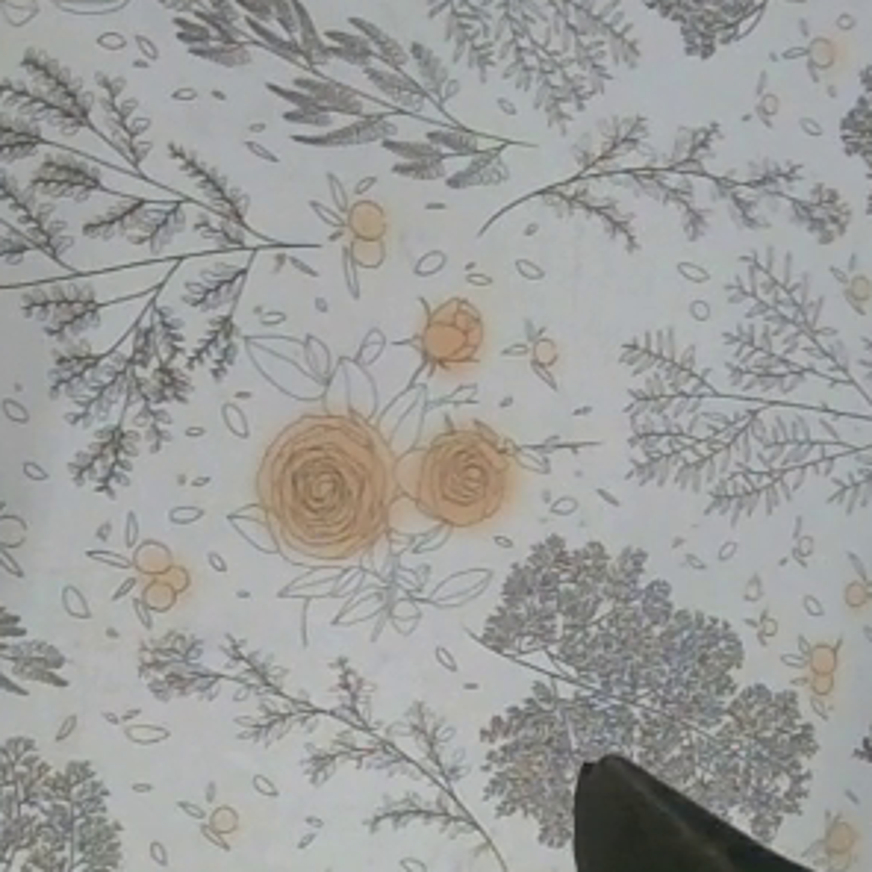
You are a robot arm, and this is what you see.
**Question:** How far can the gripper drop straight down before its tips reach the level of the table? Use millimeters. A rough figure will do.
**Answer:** 180mm

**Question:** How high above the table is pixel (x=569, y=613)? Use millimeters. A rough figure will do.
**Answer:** 0mm

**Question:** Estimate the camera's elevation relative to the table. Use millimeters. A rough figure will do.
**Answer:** 319mm

